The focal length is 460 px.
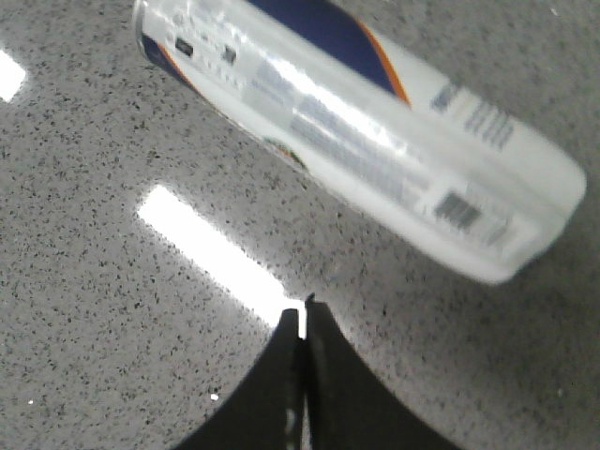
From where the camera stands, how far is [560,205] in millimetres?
129

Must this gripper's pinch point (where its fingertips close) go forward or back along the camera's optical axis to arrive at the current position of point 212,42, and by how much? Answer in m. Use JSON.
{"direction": "forward", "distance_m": 0.024}

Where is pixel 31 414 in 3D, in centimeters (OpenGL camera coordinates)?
(-14.9, -11.0, -25.4)

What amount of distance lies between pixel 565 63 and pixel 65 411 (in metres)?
0.32

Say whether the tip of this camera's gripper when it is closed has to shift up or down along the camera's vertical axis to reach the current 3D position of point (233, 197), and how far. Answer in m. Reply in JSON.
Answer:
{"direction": "up", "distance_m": 0.041}

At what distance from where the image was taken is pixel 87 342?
25.2 centimetres

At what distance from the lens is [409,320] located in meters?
0.23

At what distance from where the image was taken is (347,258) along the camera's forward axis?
0.782 feet

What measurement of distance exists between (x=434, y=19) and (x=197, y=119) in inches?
5.31

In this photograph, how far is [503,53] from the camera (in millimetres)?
234

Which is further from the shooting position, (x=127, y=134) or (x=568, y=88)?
(x=127, y=134)

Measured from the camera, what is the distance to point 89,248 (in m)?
0.25

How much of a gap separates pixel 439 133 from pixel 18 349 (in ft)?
0.83

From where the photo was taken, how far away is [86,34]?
10.20 inches

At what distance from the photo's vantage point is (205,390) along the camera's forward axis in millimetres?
244

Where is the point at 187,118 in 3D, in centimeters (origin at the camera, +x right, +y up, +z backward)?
(-6.3, 5.3, -25.0)

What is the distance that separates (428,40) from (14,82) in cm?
23.1

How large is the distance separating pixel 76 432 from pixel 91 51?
0.21 metres

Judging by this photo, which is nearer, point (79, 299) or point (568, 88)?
point (568, 88)

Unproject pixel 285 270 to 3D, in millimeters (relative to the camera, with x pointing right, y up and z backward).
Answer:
(-10, -29, -242)

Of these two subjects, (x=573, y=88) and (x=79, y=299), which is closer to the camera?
(x=573, y=88)

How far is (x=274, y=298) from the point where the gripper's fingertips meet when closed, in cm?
12.6

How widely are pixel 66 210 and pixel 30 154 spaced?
0.126 ft

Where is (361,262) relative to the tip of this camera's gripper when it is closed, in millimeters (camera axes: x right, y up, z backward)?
(29, 8, -120)

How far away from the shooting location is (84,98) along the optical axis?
0.845 feet
